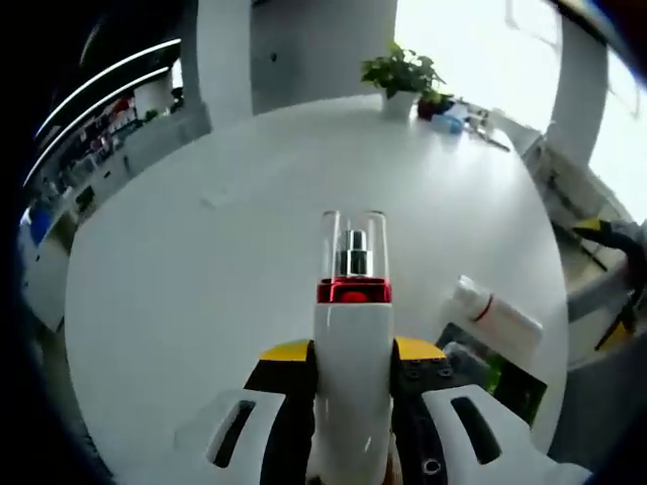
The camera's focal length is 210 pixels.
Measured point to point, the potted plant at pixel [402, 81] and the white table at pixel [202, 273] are 92.4 cm apart.
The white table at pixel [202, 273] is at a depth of 21.4 cm.
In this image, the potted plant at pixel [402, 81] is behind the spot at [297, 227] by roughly 37.9 cm.
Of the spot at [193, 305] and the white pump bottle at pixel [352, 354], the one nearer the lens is the white pump bottle at pixel [352, 354].
